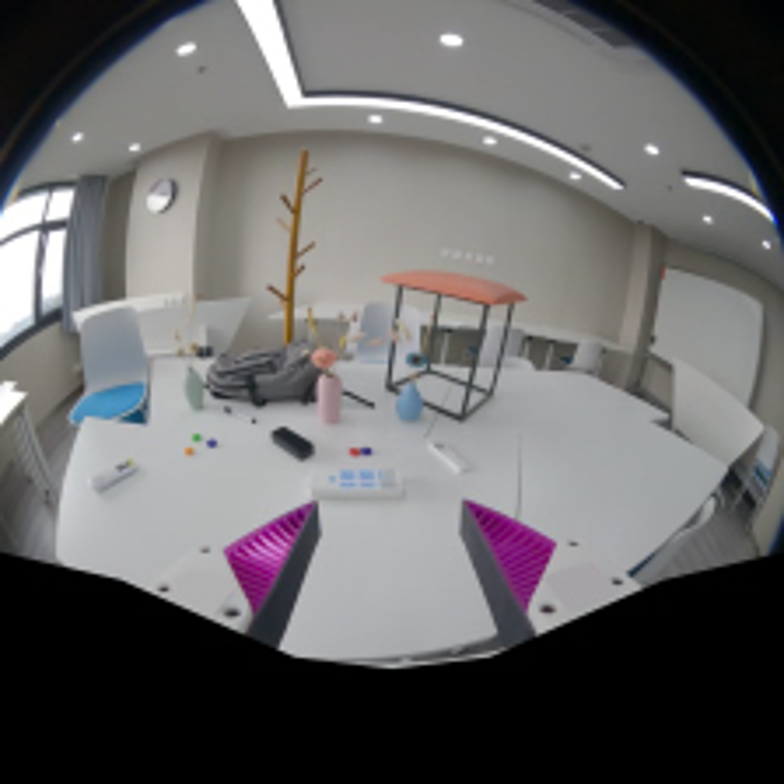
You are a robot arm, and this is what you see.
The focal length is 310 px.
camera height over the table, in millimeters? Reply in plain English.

The lens's height over the table is 503 mm.

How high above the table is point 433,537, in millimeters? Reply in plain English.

Point 433,537 is 0 mm above the table.

